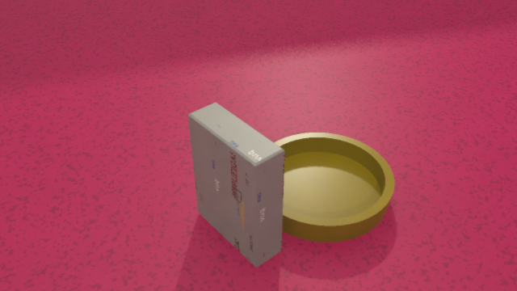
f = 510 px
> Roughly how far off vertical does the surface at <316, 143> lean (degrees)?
~5 degrees.
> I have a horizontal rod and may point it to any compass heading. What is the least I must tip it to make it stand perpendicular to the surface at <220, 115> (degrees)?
~90 degrees.
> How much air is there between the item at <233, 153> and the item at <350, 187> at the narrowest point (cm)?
~0.7 centimeters.
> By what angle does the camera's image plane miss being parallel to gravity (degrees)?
~38 degrees.
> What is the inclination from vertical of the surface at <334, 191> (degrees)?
~90 degrees.
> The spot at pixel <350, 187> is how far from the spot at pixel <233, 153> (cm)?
~9.0 centimeters.
